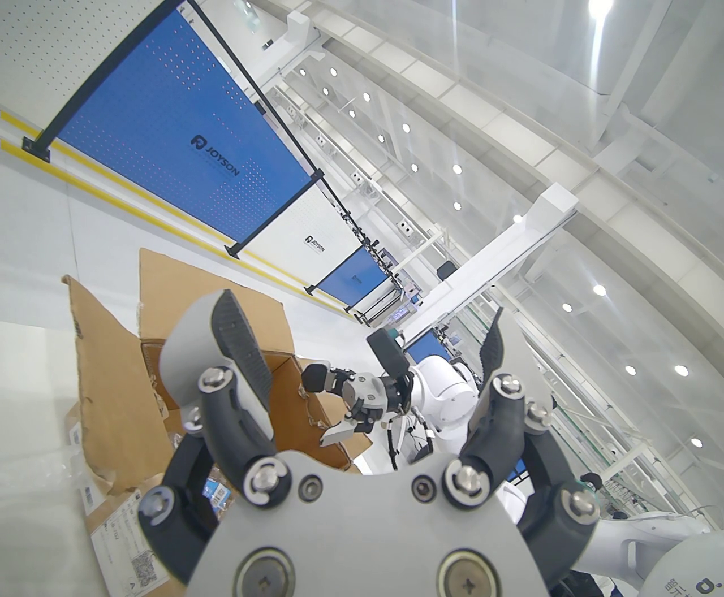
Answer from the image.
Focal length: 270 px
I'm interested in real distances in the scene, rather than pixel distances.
how far is it the spot at (380, 81) to the spot at (507, 299)
Roughly is fine. Don't use digits.
nine hundred twenty-one centimetres
How far back from the lens is the spot at (262, 224)? Roughly is fine. Don't use digits.
two hundred fifty-nine centimetres
What's the z-distance of the spot at (415, 45) from the camera? Roughly is fine. Don't use digits.
eight hundred eleven centimetres
Which is the closer of the two, the spot at (507, 299) or the spot at (640, 120)?
the spot at (640, 120)
What distance is there between the spot at (262, 224) and the spot at (415, 45)? Roughly is fine. Don't use digits.
nine hundred forty-six centimetres
